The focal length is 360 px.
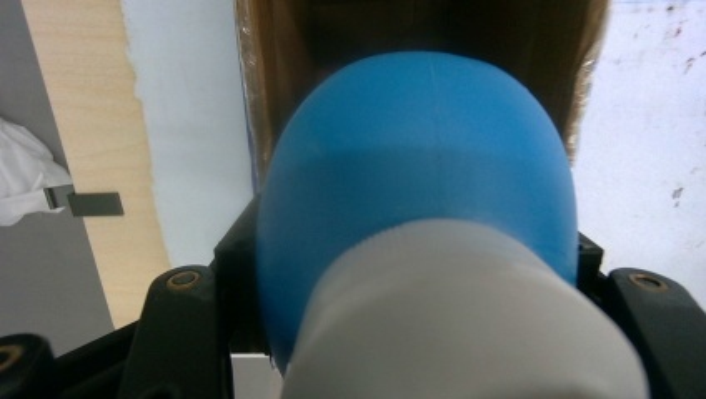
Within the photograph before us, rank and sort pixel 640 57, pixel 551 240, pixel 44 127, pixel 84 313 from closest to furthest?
pixel 551 240
pixel 640 57
pixel 44 127
pixel 84 313

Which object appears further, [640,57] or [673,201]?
[673,201]

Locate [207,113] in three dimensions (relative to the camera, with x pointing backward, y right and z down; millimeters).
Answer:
(-274, -111, -66)

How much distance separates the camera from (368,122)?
83 mm

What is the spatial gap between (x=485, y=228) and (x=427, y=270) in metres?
0.020

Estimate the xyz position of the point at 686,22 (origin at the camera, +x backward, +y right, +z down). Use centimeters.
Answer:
(-24.5, 22.7, -12.1)

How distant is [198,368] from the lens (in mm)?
63

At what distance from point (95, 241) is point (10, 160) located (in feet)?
3.055

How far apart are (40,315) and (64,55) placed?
1.243 metres

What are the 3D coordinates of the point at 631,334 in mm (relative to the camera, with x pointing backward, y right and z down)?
(-71, 55, 27)

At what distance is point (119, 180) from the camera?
0.308 meters

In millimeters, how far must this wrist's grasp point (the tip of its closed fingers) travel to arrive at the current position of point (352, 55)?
173

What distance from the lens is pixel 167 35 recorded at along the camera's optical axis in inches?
10.10

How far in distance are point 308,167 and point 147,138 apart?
265 mm

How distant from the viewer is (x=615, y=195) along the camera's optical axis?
28.5 centimetres

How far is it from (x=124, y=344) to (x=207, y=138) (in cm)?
22.5

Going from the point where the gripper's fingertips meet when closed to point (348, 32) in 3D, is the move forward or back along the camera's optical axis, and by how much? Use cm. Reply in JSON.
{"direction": "forward", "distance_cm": 13.0}

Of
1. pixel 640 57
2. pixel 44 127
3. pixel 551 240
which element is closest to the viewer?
pixel 551 240

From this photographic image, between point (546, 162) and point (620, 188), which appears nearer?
point (546, 162)

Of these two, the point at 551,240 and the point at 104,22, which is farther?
the point at 104,22

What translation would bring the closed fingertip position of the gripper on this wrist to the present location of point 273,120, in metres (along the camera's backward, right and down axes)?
(-0.001, -0.035, -0.033)

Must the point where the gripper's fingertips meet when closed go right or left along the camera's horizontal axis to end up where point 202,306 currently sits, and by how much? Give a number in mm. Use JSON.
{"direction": "left", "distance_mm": 42}

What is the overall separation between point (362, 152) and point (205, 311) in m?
0.048

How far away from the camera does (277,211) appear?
0.088 metres

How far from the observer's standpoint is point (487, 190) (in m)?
0.079

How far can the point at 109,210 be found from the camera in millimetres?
317

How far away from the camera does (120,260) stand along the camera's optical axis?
1.097 ft
